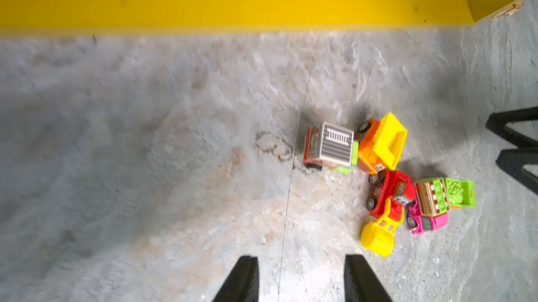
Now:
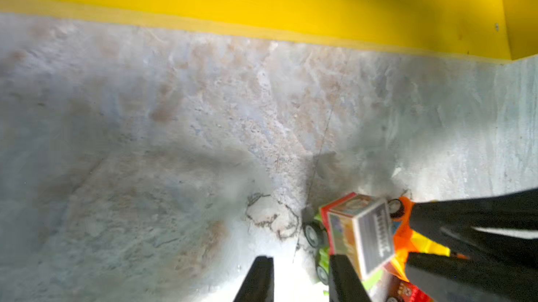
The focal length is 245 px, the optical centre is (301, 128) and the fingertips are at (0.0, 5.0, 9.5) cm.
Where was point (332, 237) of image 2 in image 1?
[312, 151]
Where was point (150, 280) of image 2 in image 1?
[202, 180]
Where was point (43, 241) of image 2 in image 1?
[144, 154]
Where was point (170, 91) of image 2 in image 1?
[201, 70]
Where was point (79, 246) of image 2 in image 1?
[162, 158]
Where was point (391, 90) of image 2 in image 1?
[357, 57]
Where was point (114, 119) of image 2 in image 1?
[171, 88]
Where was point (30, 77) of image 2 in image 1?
[128, 68]
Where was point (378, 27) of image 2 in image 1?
[339, 12]
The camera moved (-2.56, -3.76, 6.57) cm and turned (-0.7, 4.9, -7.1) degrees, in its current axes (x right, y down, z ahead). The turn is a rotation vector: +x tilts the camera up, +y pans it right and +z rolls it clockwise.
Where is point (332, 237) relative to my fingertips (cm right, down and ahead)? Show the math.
In image 1: (312, 151)
Lens distortion: small
Without the rotation = (312, 151) rotated by (0.7, -4.9, 7.1) degrees = (288, 148)
Parallax in y = 148 - 237 = -89 px
Pixels from centre = 148 - 128 = 20 px
Depth = (focal length · move down - pixels from centre · move ahead) / parallax = (245 · (-3.76) - 20 · 6.57) / (-89) = (-921.2 - 131.4) / (-89) = -1052.6 / (-89) = 11.8 cm
Right of the camera ≈ 1.5 cm
Down from the camera ≈ 4.9 cm
From the fingertips = (right, down, depth) - fingertips = (1.5, 4.9, 11.8) - (0.0, 5.0, 9.5) = (1.5, -0.1, 2.3) cm
Would the fingertips close on that exact spot? no
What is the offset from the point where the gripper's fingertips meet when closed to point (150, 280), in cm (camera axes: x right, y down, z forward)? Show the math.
In image 1: (202, 180)
Lens distortion: small
Without the rotation = (202, 180) rotated by (0.7, -4.9, 7.1) degrees = (171, 165)
Parallax in y = 165 - 280 = -115 px
Pixels from centre = 165 - 128 = 37 px
Depth = (focal length · move down - pixels from centre · move ahead) / parallax = (245 · (-3.76) - 37 · 6.57) / (-115) = (-921.2 - 243.09) / (-115) = -1164.29 / (-115) = 10.1 cm
Right of the camera ≈ -6.2 cm
Down from the camera ≈ 5.9 cm
From the fingertips = (right, down, depth) - fingertips = (-6.2, 5.9, 10.1) - (0.0, 5.0, 9.5) = (-6.2, 0.9, 0.6) cm
Would the fingertips close on that exact spot? no
